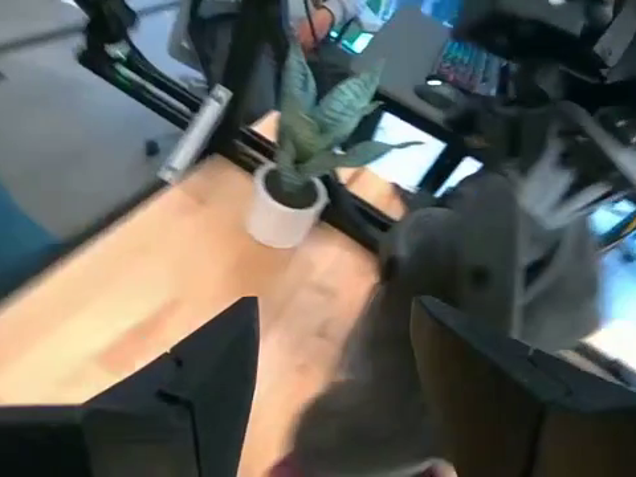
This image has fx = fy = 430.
1. How far ahead of your fingertips is the white pot @ (281, 224), counting only the way the gripper faces in inches? No need to be exact.
17 inches.
2. to reach the white pot @ (281, 224) do the jaws go right? Return a boolean.
False
